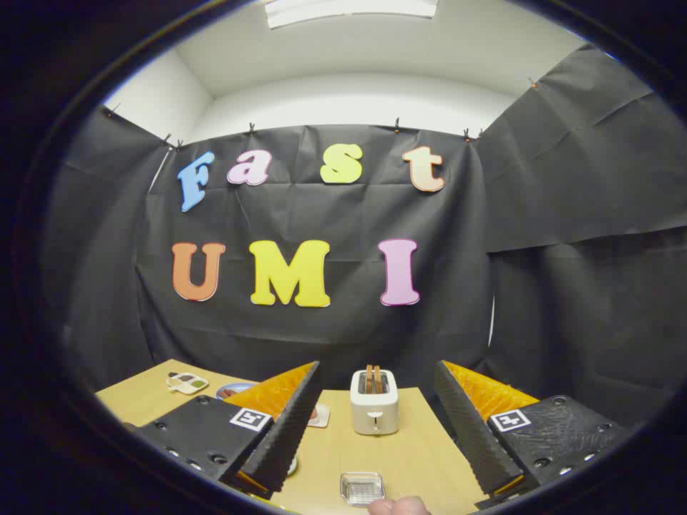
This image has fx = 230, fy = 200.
(1) What depth does the camera see pixel [341, 403] at?
[A] 111.6 centimeters
[B] 37.5 centimeters
[C] 21.8 centimeters
[D] 64.7 centimeters
Solution: [D]
(2) Does pixel [552, 220] appear closer to the camera than pixel [421, 219] in this picture?
[A] No
[B] Yes
Solution: [B]
(3) Say how far pixel [320, 133] is from pixel [421, 219].
[A] 73.1 centimeters
[B] 145.9 centimeters
[C] 291.0 centimeters
[D] 580.6 centimeters
Solution: [A]
(4) Camera distance of pixel [252, 214]?
[A] 20.7 centimeters
[B] 96.9 centimeters
[C] 44.8 centimeters
[D] 209.4 centimeters
Solution: [B]
(5) Which is the closer of the two, pixel [320, 133] or pixel [408, 295]?
[A] pixel [320, 133]
[B] pixel [408, 295]
Solution: [B]
(6) Check: pixel [207, 238] nearer than 200 centimeters to camera?
[A] Yes
[B] No
Solution: [A]
